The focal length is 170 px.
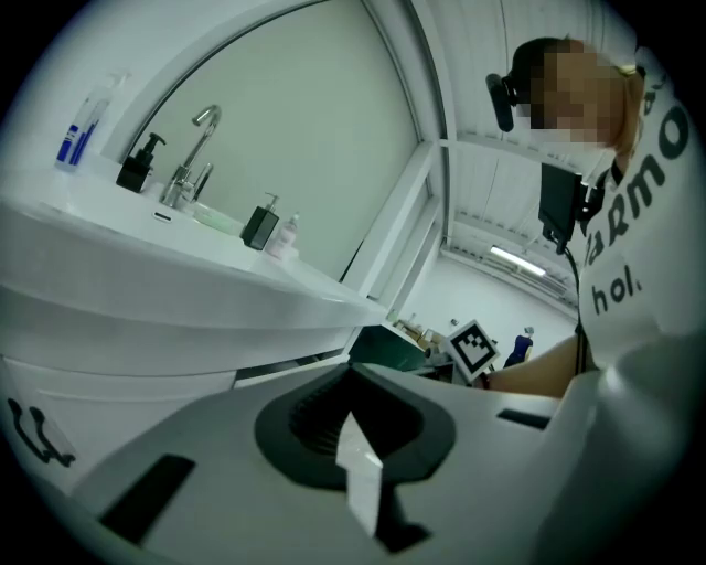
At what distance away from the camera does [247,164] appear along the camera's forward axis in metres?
0.549

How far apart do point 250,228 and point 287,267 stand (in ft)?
0.578

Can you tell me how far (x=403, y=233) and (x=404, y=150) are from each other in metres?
1.010

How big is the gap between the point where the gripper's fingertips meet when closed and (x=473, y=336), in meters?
0.172

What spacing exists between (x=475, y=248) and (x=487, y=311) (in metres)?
1.527

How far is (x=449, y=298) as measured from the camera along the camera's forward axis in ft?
12.175

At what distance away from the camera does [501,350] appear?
3.023 meters

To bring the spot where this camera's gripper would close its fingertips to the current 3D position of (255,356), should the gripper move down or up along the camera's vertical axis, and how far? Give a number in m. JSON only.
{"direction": "down", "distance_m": 0.046}

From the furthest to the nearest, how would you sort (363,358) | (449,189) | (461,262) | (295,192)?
(461,262) → (449,189) → (363,358) → (295,192)

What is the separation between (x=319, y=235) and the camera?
107.1 centimetres

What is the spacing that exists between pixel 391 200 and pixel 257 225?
133.8cm

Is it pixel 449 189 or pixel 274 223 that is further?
pixel 449 189

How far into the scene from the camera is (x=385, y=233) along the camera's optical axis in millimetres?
1427

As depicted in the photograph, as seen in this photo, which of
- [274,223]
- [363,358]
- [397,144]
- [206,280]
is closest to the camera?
[206,280]

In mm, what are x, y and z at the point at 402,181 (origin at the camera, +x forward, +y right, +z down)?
(1442, 484, -993)

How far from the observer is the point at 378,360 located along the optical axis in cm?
93.0

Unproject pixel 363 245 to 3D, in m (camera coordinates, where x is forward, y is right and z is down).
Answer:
(1.487, 0.100, -0.342)

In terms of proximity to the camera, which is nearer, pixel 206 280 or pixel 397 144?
pixel 206 280

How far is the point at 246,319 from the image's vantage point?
128 millimetres

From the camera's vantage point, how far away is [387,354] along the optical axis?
2.964ft

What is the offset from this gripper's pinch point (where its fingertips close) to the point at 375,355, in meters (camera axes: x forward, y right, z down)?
(0.833, 0.130, 0.383)

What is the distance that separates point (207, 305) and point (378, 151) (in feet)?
4.853

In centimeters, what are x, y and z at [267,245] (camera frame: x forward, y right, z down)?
(56.1, -31.0, -13.7)

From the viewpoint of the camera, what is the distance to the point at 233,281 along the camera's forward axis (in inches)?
4.24

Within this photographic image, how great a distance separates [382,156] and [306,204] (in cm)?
81.3

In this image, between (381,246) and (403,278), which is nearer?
(381,246)

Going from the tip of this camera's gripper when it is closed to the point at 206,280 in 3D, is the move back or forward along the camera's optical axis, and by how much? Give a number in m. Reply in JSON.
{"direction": "back", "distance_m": 0.019}
